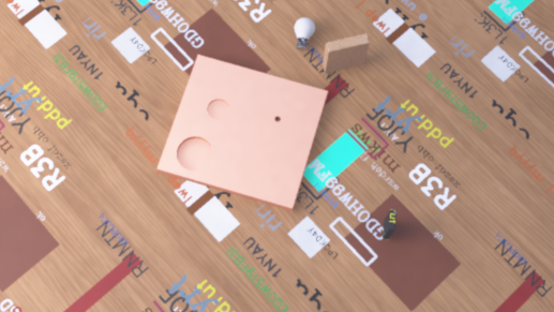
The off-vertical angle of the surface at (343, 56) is 0°.
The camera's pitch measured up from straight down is 17°.
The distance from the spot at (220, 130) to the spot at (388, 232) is 21.3 cm.
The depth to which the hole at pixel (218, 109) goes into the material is 0.4 cm.
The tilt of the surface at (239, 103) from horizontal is 0°.
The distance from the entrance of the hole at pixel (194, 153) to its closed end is 0.7 cm.
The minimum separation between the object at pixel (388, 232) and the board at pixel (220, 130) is 9.7 cm.
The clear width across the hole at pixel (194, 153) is 3.9 cm.
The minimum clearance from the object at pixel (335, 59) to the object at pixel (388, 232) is 17.9 cm.
